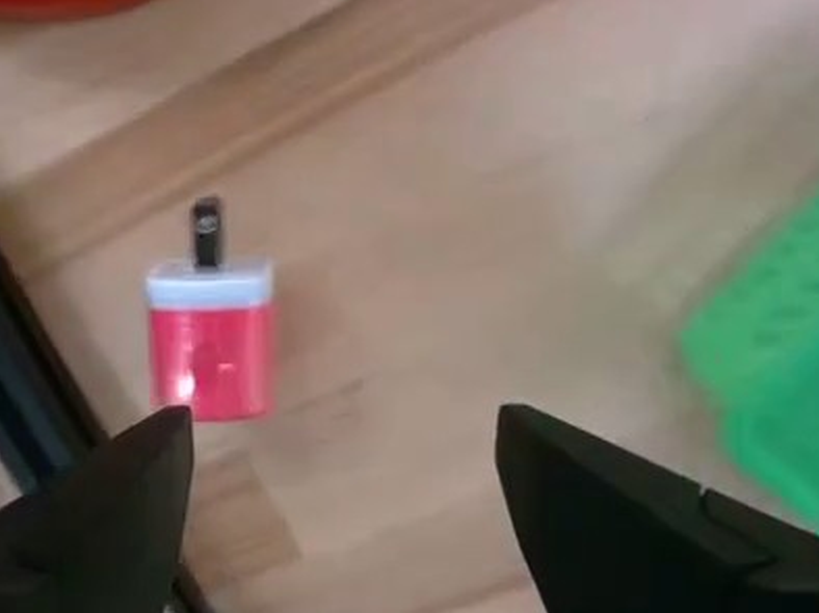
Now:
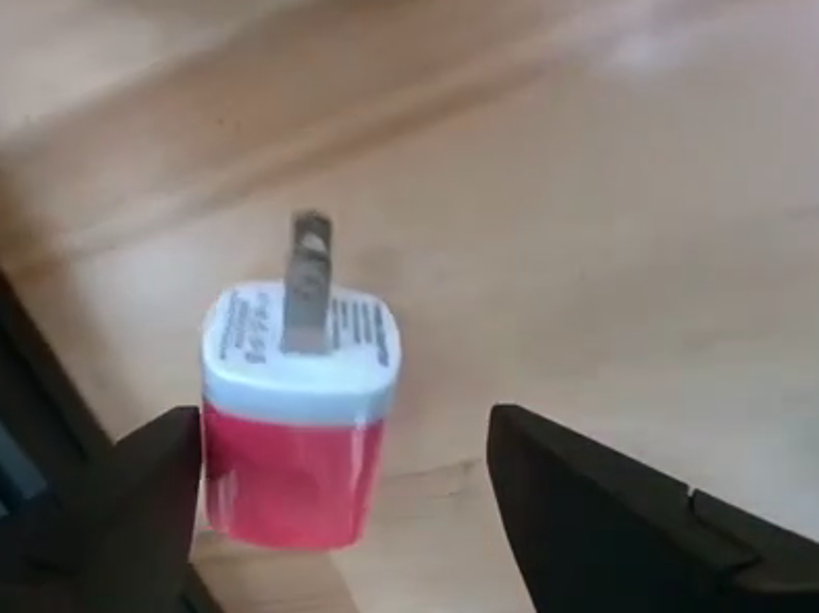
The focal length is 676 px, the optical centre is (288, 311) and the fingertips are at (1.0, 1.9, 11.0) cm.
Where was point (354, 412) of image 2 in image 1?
[249, 298]
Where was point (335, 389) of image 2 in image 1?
[233, 282]
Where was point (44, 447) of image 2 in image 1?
[60, 417]
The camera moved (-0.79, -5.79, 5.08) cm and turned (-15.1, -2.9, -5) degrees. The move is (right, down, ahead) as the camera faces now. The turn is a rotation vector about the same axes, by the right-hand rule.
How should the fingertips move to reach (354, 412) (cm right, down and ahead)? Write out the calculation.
Same point in image 1: (249, 298)
Lens distortion: small
Without the rotation = (249, 298) rotated by (15.1, 2.9, 5) degrees = (292, 113)
Disparity in y = 113 - 412 = -299 px
Pixels from centre = 113 - 311 = -198 px
Depth = (focal length * move down - pixels from centre * move ahead) / disparity = (676 * (-5.79) - (-198) * 5.08) / (-299) = (-3914.04 - (-1005.84)) / (-299) = -2908.2 / (-299) = 9.7 cm
Right of the camera = (x - centre x) * depth / focal length = (354 - 288) * 9.7 / 676 = 0.9 cm
Down from the camera = (y - centre y) * depth / focal length = (412 - 311) * 9.7 / 676 = 1.4 cm
From the fingertips = (right, down, depth) - fingertips = (0.9, 1.4, 9.7) - (1.0, 1.9, 11.0) = (-0.1, -0.5, -1.3) cm
Would closing now pinch that exact spot? yes
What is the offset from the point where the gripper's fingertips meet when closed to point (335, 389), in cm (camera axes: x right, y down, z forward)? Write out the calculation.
Same point in image 1: (233, 282)
Lens distortion: small
Without the rotation = (233, 282) rotated by (15.1, 2.9, 5) degrees = (277, 94)
Disparity in y = 94 - 389 = -295 px
Pixels from centre = 94 - 311 = -217 px
Depth = (focal length * move down - pixels from centre * move ahead) / disparity = (676 * (-5.79) - (-217) * 5.08) / (-295) = (-3914.04 - (-1102.36)) / (-295) = -2811.68 / (-295) = 9.5 cm
Right of the camera = (x - centre x) * depth / focal length = (335 - 288) * 9.5 / 676 = 0.7 cm
Down from the camera = (y - centre y) * depth / focal length = (389 - 311) * 9.5 / 676 = 1.1 cm
From the fingertips = (right, down, depth) - fingertips = (0.7, 1.1, 9.5) - (1.0, 1.9, 11.0) = (-0.3, -0.8, -1.5) cm
Would closing now pinch that exact spot? maybe
